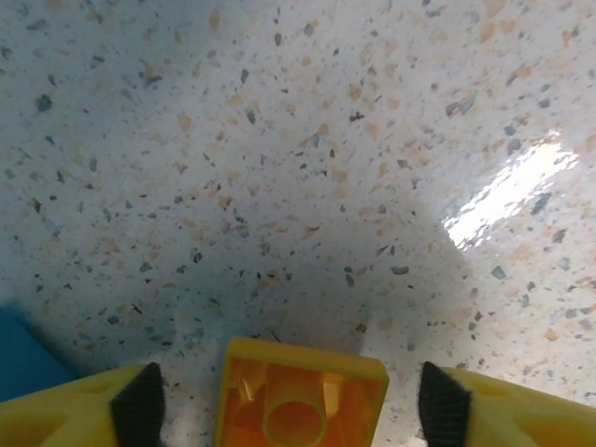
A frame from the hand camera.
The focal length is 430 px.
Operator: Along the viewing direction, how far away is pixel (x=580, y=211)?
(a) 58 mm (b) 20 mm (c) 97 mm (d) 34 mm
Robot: c
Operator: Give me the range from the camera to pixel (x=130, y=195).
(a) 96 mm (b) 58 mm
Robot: a
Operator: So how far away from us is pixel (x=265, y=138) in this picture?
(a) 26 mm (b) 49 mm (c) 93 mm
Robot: c
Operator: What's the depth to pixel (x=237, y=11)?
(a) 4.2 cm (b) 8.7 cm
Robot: b
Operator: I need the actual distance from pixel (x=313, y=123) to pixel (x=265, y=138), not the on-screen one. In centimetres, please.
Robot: 1.1 cm
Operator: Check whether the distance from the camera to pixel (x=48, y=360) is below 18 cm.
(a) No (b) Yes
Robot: b
